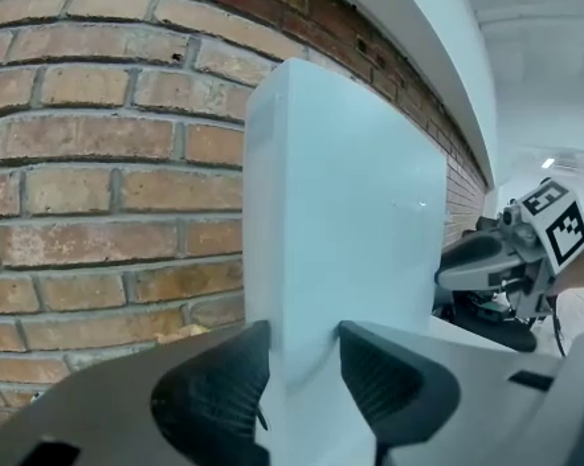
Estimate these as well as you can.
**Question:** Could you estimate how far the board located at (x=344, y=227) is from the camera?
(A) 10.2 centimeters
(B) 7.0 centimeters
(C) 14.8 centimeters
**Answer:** A

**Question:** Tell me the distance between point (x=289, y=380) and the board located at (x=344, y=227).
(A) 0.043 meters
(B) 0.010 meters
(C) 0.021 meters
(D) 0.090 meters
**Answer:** D

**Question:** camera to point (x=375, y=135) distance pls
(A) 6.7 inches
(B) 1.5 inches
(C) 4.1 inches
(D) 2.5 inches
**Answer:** C

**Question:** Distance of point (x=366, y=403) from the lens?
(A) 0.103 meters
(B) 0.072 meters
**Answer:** B

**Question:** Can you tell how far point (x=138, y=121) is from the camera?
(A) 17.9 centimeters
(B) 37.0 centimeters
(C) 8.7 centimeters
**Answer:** A

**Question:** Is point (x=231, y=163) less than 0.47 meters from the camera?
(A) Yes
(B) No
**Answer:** A

